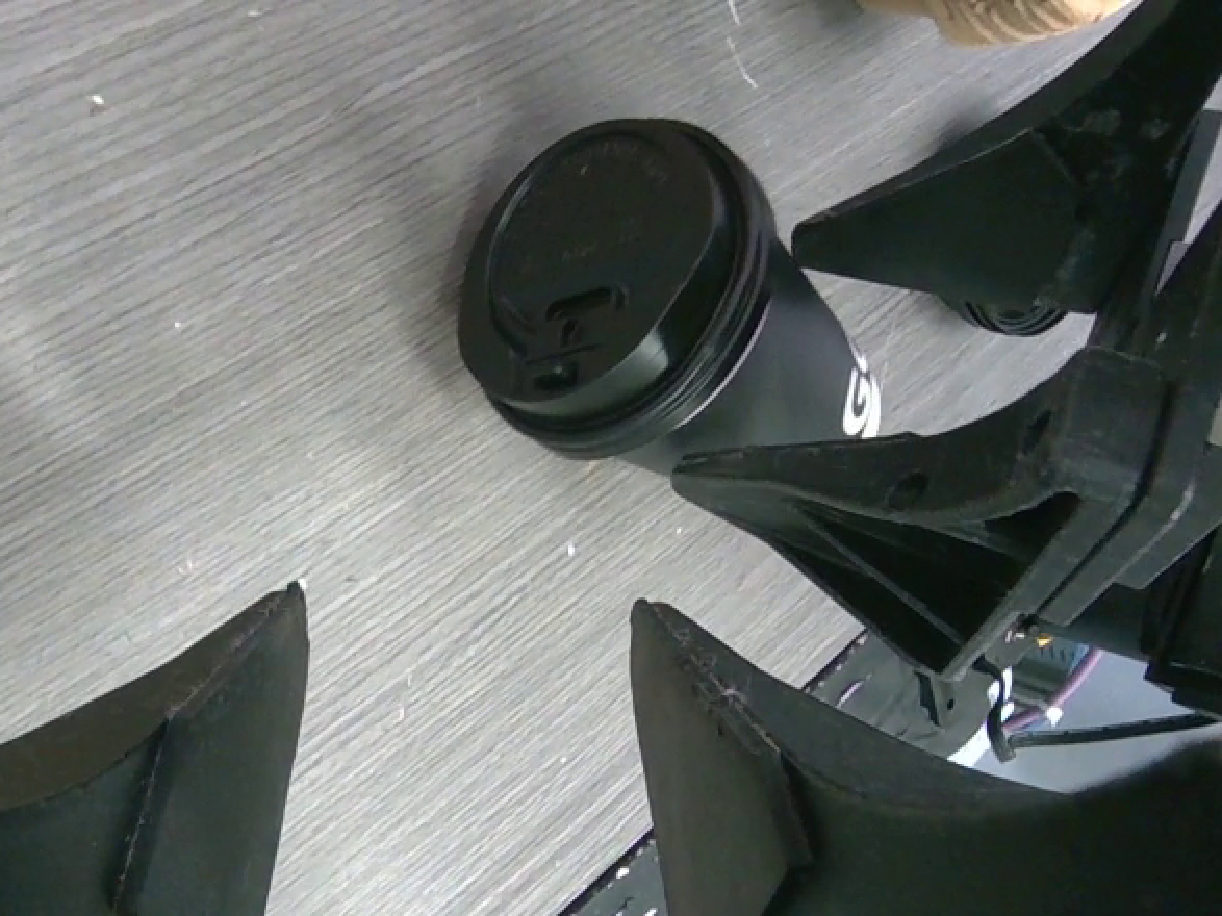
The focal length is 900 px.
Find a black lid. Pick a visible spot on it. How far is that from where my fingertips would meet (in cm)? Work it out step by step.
Where the fingertips would meet: pixel (465, 613), depth: about 14.9 cm
Black lid: pixel (613, 282), depth: about 21.7 cm
Ahead = object depth - fingertip depth = 21.7 - 14.9 = 6.8 cm
Right of the fingertips: about 3.4 cm
Down from the fingertips: about -7.2 cm
Total distance = sqrt(ahead^2 + right^2 + down^2) = sqrt(6.8^2 + 3.4^2 + (-7.2)^2) = 10.5 cm
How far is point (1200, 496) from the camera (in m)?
0.144
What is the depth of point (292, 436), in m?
0.245
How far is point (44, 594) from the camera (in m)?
0.220
